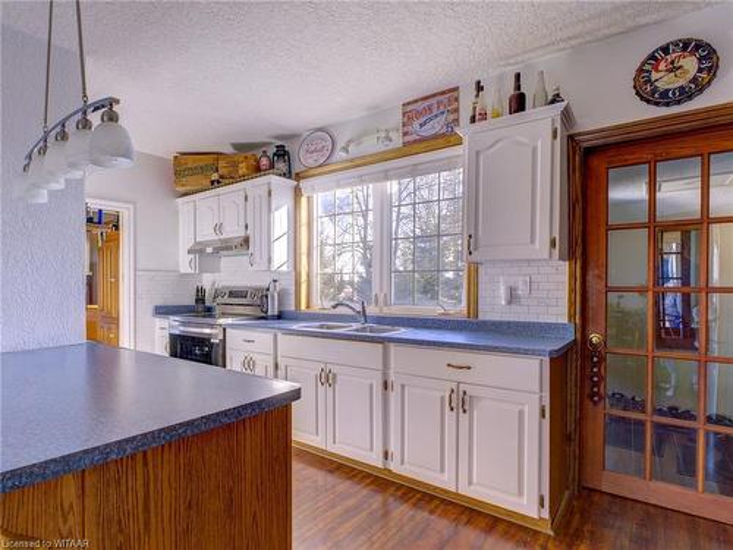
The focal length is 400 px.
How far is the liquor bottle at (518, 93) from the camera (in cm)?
220.1
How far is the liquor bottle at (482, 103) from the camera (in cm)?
235.9
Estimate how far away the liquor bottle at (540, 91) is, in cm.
219.7
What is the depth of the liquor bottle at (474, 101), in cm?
241.0
